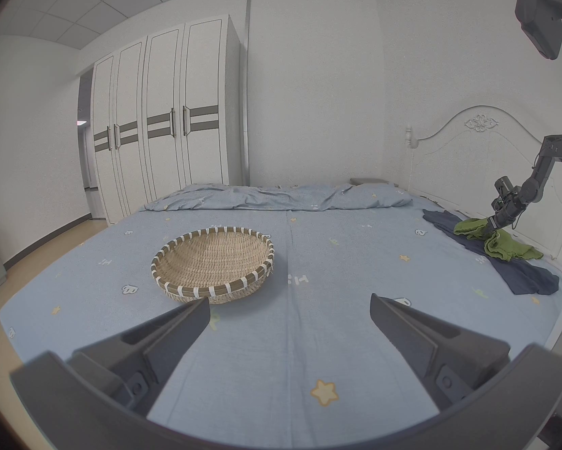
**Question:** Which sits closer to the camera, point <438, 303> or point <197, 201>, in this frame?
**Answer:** point <438, 303>

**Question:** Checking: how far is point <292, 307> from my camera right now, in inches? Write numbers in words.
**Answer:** thirteen inches

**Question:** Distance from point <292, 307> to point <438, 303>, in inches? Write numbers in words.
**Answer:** thirteen inches

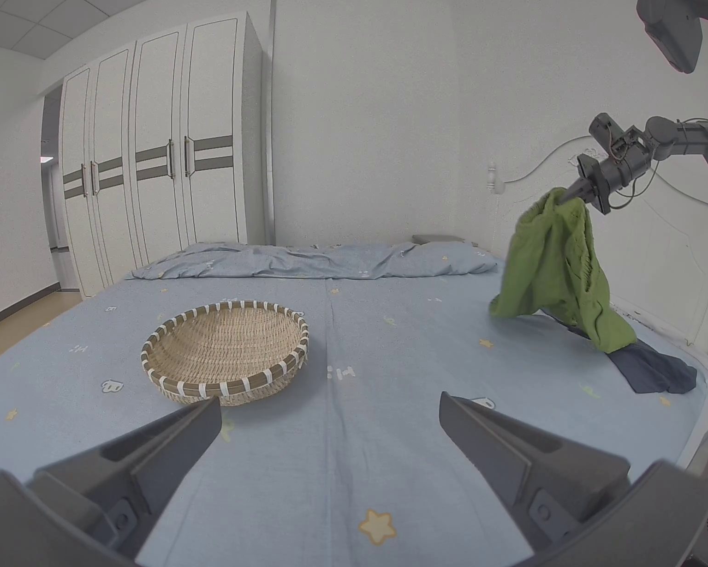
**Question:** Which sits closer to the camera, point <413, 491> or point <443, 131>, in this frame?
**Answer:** point <413, 491>

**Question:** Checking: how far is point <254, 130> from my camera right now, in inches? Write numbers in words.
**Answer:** fifty-four inches

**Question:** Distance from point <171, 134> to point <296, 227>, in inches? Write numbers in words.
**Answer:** forty-four inches

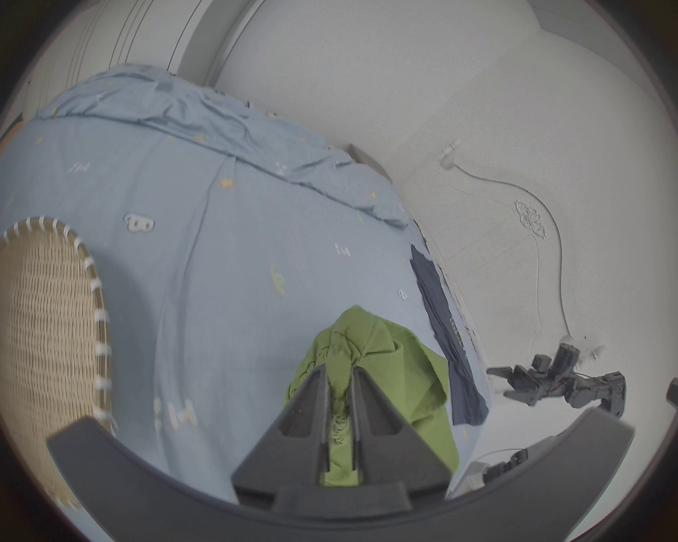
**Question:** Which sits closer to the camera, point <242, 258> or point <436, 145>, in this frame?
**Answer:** point <242, 258>

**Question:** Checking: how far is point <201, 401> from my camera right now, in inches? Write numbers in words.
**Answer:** six inches

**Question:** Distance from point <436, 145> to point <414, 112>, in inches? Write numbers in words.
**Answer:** sixteen inches

